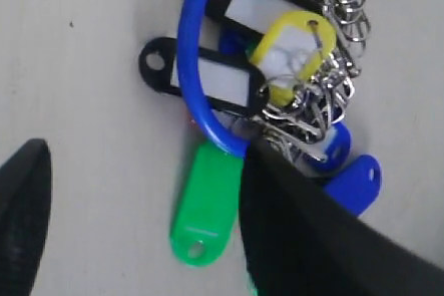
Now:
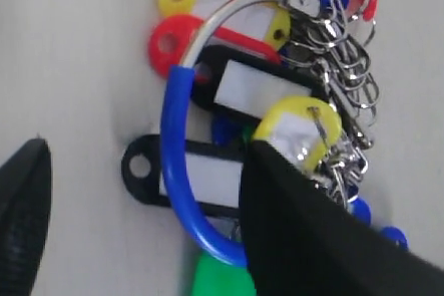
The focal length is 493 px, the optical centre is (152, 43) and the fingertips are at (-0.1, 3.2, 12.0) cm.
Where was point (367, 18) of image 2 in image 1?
out of view
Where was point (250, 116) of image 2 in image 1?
[255, 32]
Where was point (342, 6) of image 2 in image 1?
out of view
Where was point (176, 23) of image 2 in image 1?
out of view
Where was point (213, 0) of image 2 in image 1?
out of view
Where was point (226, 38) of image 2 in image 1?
out of view
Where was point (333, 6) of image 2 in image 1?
out of view
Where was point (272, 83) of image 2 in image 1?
[278, 4]
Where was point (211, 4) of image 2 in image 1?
out of view
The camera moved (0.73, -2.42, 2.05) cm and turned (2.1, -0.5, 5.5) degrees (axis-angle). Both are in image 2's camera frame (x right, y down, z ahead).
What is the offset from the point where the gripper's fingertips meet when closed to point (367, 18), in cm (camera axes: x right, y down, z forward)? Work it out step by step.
Match in image 1: out of view, so can't triangulate
Depth by eye ≈ 18.9 cm
Right of the camera = (x - centre x) × depth / focal length = (367 - 152) × 18.9 / 493 = 8.2 cm
Down from the camera = (y - centre y) × depth / focal length = (18 - 43) × 18.9 / 493 = -1.0 cm
From the fingertips = (right, down, depth) - fingertips = (8.2, -1.0, 18.9) - (-0.1, 3.2, 12.0) = (8.3, -4.2, 6.9) cm
Would the fingertips close on that exact spot? no
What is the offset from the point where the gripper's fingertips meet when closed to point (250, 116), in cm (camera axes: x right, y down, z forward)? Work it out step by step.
Match in image 1: (255, 32)
Lens distortion: small
Corrected for the turn = (255, 32) rotated by (-2.1, 0.5, -5.5) degrees = (259, 40)
Parallax in y = 40 - 116 = -76 px
Pixels from centre = 40 - 43 = -3 px
Depth = (focal length × move down - pixels from centre × move ahead) / parallax = (493 × (-2.42) - (-3) × 2.05) / (-76) = (-1193.06 - (-6.15)) / (-76) = -1186.91 / (-76) = 15.6 cm
Right of the camera = (x - centre x) × depth / focal length = (250 - 152) × 15.6 / 493 = 3.1 cm
Down from the camera = (y - centre y) × depth / focal length = (116 - 43) × 15.6 / 493 = 2.3 cm
From the fingertips = (right, down, depth) - fingertips = (3.1, 2.3, 15.6) - (-0.1, 3.2, 12.0) = (3.2, -0.9, 3.6) cm
Would the fingertips close on that exact spot? no
